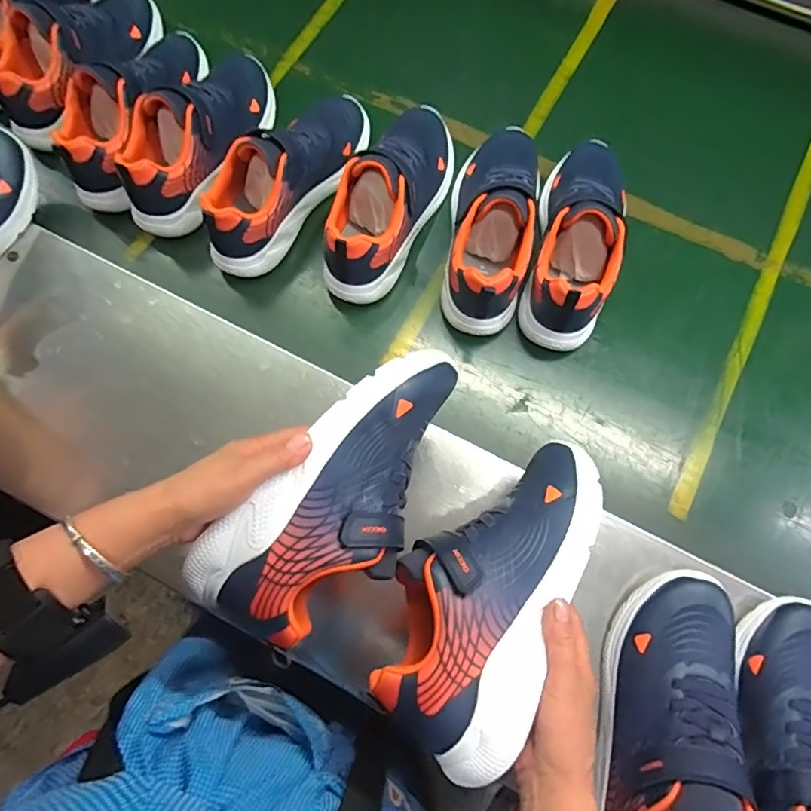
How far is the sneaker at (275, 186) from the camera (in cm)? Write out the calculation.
Opposite edges: (348, 94), (215, 266)
Physical size parallel to the image plane ≈ 25.4 cm
Apparent size = √((348 − 215)² + (266 − 94)²) = 217 px
Focal length ≈ 520 px
Depth = focal length × physical size ÷ apparent size = 520 × 25.4 ÷ 217 = 60.9 cm
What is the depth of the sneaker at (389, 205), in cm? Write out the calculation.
Opposite edges: (437, 110), (330, 294)
Physical size parallel to the image plane ≈ 24.6 cm
Apparent size = √((437 − 330)² + (294 − 110)²) = 213 px
Depth = focal length × physical size ÷ apparent size = 520 × 24.6 ÷ 213 = 60.1 cm
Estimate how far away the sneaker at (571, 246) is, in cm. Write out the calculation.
Opposite edges: (601, 140), (558, 352)
Physical size parallel to the image plane ≈ 24.4 cm
Apparent size = √((601 − 558)² + (352 − 140)²) = 216 px
Depth = focal length × physical size ÷ apparent size = 520 × 24.4 ÷ 216 = 58.7 cm
